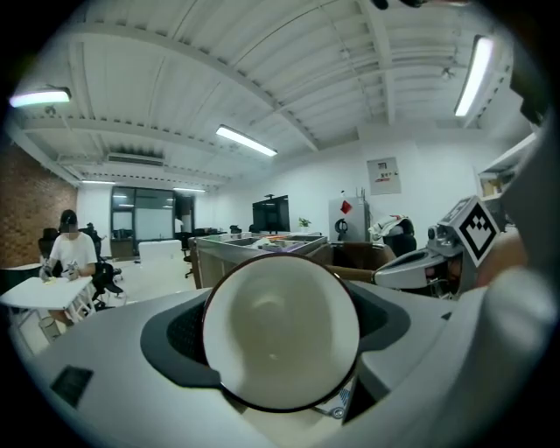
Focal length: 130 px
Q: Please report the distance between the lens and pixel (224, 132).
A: Approx. 5.2 ft
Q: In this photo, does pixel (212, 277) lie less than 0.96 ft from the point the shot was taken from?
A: No
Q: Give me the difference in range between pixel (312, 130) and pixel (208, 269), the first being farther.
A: Approx. 4.7 ft
